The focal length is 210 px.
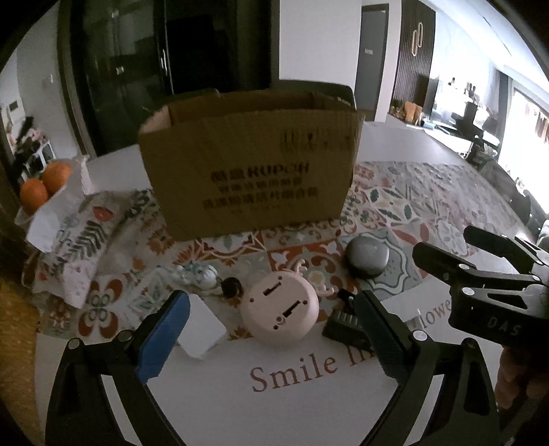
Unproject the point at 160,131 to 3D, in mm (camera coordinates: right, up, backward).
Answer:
(-98, 90, -150)

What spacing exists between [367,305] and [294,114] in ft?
0.53

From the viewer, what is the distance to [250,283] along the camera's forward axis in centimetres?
22.5

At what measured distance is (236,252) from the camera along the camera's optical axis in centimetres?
25.3

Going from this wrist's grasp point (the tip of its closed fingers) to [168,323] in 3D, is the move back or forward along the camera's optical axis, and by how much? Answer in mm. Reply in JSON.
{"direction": "back", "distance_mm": 47}

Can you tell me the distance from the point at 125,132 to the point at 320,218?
5.501 feet

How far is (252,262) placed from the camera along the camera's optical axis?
24.3 centimetres

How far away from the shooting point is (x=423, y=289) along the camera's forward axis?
0.21 m

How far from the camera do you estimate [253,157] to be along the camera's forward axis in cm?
19.1

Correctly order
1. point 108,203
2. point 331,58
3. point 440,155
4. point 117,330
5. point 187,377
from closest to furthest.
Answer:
point 187,377
point 117,330
point 108,203
point 440,155
point 331,58

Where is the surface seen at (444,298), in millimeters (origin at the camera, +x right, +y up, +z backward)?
(228, -85, -199)

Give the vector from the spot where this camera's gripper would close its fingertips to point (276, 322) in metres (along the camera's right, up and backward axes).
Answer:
(0.004, -0.039, -0.034)

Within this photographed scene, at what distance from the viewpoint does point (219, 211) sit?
23.3 centimetres

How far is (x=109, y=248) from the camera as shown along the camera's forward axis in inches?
9.93

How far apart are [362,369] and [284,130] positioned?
0.24 meters

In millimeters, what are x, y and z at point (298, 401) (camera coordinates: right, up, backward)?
(23, -149, -142)

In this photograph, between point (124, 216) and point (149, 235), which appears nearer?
point (149, 235)

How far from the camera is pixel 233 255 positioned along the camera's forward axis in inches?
9.82

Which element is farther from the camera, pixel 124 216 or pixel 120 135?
pixel 120 135

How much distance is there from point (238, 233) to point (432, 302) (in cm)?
26.9

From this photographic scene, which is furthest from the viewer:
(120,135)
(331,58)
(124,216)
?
(120,135)

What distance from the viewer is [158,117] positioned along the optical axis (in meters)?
0.20

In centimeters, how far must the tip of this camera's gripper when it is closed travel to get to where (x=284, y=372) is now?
9.7

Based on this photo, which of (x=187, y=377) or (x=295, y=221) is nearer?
(x=187, y=377)

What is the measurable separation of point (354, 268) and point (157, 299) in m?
0.22

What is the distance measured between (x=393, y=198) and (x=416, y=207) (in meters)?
0.05

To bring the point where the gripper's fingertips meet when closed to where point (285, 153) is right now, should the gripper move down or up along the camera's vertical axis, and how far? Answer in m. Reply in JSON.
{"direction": "up", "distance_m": 0.112}
